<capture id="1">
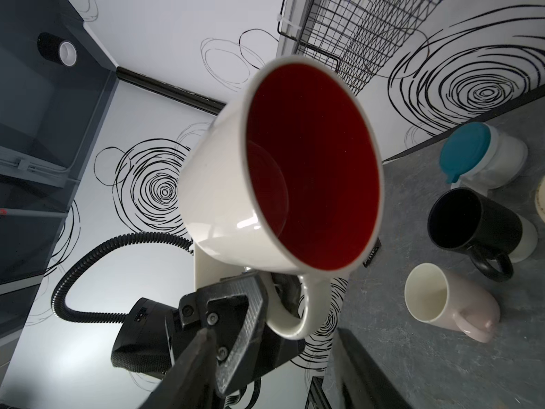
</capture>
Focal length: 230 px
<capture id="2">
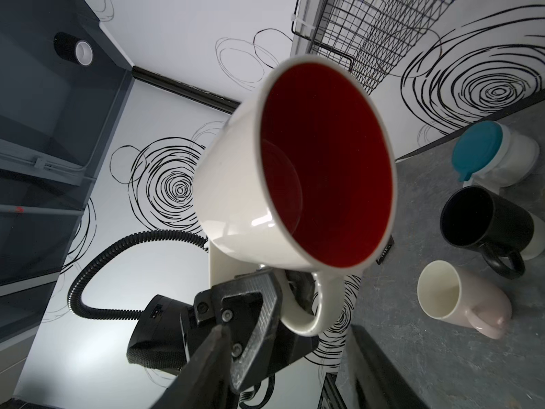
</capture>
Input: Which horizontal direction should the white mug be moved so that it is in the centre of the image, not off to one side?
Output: Left.
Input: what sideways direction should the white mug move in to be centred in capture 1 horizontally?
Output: Left.
